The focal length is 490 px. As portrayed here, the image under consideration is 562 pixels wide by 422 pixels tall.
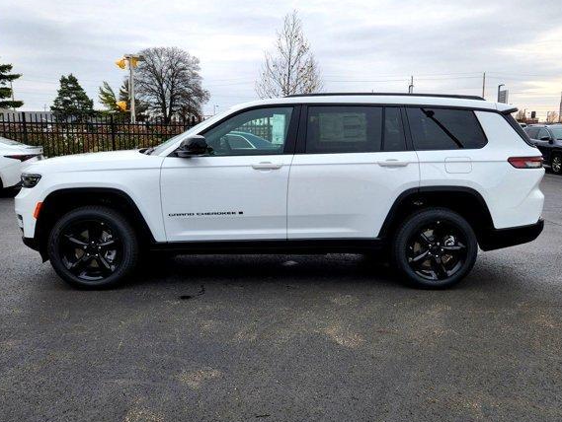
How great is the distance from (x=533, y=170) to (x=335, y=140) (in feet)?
6.24

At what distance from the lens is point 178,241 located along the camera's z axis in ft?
15.2

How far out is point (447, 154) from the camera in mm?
4659

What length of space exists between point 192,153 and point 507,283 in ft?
11.2

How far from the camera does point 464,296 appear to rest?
464 centimetres

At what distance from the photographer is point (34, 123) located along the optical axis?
1643cm

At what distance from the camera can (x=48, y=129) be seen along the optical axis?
17.3 metres

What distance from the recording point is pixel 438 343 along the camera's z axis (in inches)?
141

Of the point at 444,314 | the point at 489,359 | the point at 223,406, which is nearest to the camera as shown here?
the point at 223,406

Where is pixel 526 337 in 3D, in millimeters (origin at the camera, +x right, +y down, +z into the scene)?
(1838, 949, 3693)

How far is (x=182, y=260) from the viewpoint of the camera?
19.4 feet

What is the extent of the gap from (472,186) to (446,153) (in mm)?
394

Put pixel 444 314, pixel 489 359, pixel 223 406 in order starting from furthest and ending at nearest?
pixel 444 314
pixel 489 359
pixel 223 406

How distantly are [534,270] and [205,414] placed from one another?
4.31 m

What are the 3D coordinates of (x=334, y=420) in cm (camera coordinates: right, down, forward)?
(29, 112, 263)

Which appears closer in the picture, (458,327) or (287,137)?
(458,327)

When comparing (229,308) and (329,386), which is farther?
(229,308)

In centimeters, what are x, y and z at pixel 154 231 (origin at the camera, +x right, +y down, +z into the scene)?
(-119, 19, 461)

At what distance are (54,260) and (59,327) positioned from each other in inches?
40.0

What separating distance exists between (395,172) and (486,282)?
5.21 ft

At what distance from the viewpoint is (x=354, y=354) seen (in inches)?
134

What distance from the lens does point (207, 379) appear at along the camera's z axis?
306 centimetres

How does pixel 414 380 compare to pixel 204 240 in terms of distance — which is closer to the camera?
pixel 414 380
